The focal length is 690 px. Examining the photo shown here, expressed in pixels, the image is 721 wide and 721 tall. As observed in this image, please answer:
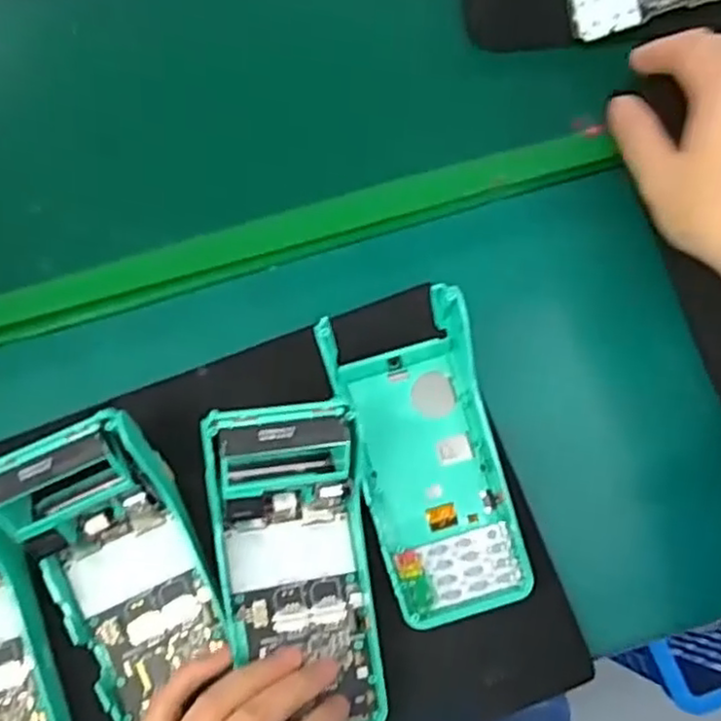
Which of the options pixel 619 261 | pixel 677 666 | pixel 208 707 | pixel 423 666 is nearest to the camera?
pixel 208 707

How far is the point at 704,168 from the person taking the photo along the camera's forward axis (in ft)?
1.11

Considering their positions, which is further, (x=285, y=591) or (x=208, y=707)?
(x=285, y=591)

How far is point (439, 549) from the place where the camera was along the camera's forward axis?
0.37m

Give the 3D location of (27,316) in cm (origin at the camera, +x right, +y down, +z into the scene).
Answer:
(-19.8, -2.3, 42.9)

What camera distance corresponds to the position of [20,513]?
1.205ft

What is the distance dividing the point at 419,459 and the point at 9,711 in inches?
10.17

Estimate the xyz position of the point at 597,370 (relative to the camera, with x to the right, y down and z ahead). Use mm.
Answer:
(155, 8, 443)

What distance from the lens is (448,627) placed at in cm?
35.6

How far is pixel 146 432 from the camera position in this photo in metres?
0.39

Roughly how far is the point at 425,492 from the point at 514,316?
5.58 inches

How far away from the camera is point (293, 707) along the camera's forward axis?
0.32 metres

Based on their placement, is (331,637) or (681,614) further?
(681,614)

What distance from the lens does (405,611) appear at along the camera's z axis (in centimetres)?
35.2

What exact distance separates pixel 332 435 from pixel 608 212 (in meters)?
0.24

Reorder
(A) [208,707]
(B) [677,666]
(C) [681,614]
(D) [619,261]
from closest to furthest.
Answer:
(A) [208,707] → (C) [681,614] → (D) [619,261] → (B) [677,666]

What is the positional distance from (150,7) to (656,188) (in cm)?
45.3

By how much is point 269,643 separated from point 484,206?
292 mm

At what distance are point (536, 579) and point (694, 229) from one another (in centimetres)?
19.7

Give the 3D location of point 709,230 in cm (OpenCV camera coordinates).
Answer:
(16.8, -6.1, 33.4)

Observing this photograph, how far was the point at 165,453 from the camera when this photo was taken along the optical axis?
0.39 meters

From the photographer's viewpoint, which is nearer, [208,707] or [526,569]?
[208,707]

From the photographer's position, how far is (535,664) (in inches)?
14.06
